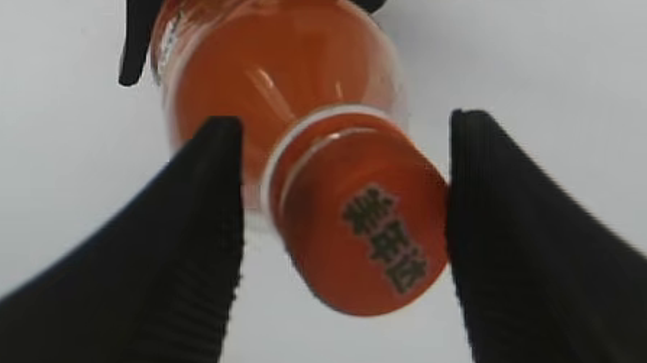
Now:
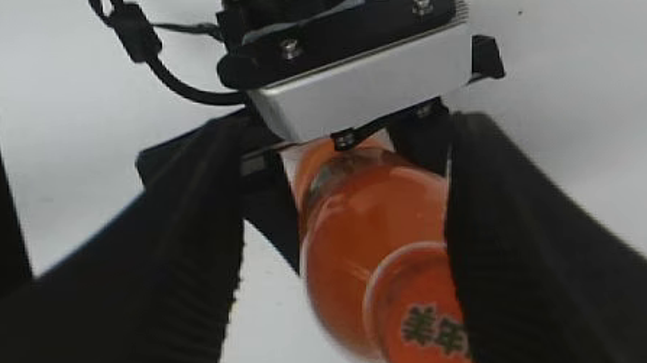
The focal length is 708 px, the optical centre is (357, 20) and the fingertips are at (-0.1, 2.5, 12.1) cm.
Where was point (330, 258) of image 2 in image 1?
[239, 61]
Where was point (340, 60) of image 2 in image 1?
out of view
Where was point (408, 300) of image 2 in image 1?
[371, 176]
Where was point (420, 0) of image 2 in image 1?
out of view
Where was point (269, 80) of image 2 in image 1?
out of view
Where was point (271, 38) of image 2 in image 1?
out of view
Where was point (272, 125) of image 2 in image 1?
out of view
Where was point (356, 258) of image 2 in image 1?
[278, 80]
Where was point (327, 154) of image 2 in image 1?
out of view
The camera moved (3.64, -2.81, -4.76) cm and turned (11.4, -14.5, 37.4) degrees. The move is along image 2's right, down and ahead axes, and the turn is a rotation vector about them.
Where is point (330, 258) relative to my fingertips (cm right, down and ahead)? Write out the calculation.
In image 1: (239, 61)
Lens distortion: small
Without the rotation = (239, 61) rotated by (-11.4, 14.5, -37.4) degrees = (503, 205)
Parallax in x = 503 - 330 = 173 px
Pixels from centre = 503 - 357 = 146 px
Depth = (focal length × move right - pixels from centre × move ahead) / parallax = (708 × 3.64 - 146 × (-4.76)) / 173 = (2577.12 - (-694.96)) / 173 = 3272.08 / 173 = 18.9 cm
Right of the camera = (x - centre x) × depth / focal length = (330 - 357) × 18.9 / 708 = -0.7 cm
Down from the camera = (y - centre y) × depth / focal length = (258 - 20) × 18.9 / 708 = 6.4 cm
From the fingertips = (right, down, depth) - fingertips = (-0.7, 6.4, 18.9) - (-0.1, 2.5, 12.1) = (-0.6, 3.9, 6.8) cm
If I closed now, would that point be between the fingertips? no
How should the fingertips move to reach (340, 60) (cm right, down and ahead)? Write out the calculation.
In image 1: out of view, so can't triangulate
Depth ≈ 20.3 cm
Right of the camera = (x - centre x) × depth / focal length = (340 - 357) × 20.3 / 708 = -0.5 cm
Down from the camera = (y - centre y) × depth / focal length = (60 - 20) × 20.3 / 708 = 1.1 cm
From the fingertips = (right, down, depth) - fingertips = (-0.5, 1.1, 20.3) - (-0.1, 2.5, 12.1) = (-0.4, -1.4, 8.2) cm
If I closed now, would that point be between the fingertips? no
